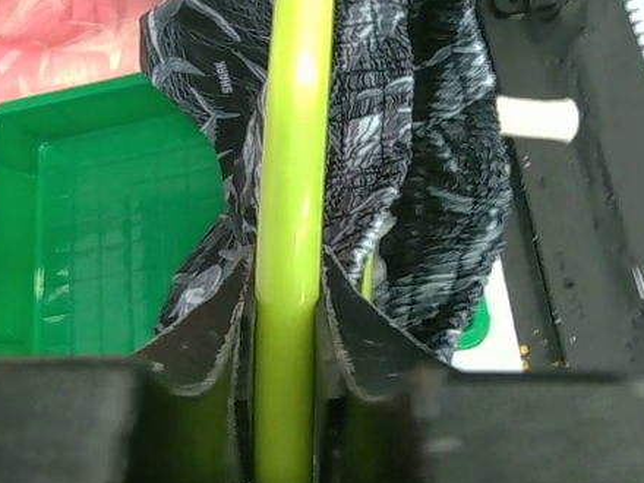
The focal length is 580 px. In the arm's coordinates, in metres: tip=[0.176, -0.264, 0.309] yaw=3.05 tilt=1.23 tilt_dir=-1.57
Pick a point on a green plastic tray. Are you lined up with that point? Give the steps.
Green plastic tray: pixel (101, 192)
Where the gripper would land if it went straight down: (393, 346)
Gap right in the picture ≈ -0.247 m
Gap up in the picture ≈ 0.136 m
Picture right, in the arm's axes = (cos(yaw), sin(yaw)) = (cos(3.05), sin(3.05)) = (-0.996, 0.091)
Picture up, in the arm's axes = (-sin(yaw), cos(yaw)) = (-0.091, -0.996)
Move = gap right × picture right + gap up × picture up = -0.247 × (-0.996, 0.091) + 0.136 × (-0.091, -0.996) = (0.234, -0.158) m
New position = tip + move = (0.176, -0.264) + (0.234, -0.158) = (0.410, -0.422) m
Distance to move = √(0.234² + (-0.158)²) = 0.282 m
Lined up (within 0.02 m)? 0.282 ≥ 0.02, so no
